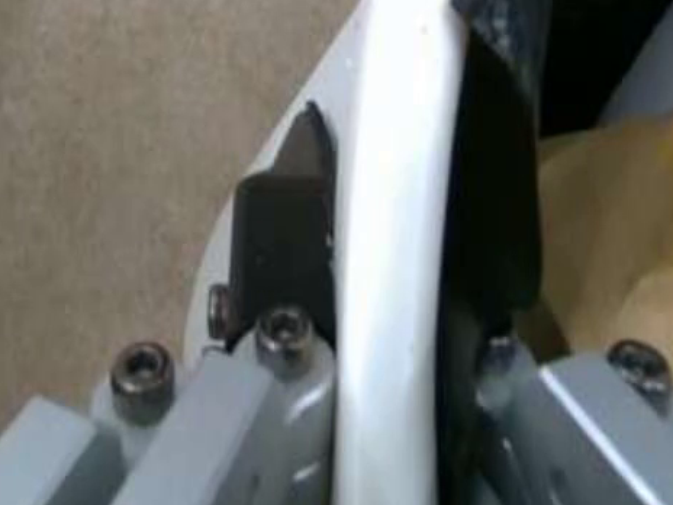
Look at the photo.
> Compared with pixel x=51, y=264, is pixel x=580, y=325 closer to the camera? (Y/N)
Y.
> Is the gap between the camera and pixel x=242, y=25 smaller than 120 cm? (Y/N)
Y.
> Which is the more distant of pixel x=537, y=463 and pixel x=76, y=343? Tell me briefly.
Pixel x=76, y=343 is more distant.
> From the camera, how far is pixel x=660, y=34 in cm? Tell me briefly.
Looks like 19.6 cm.
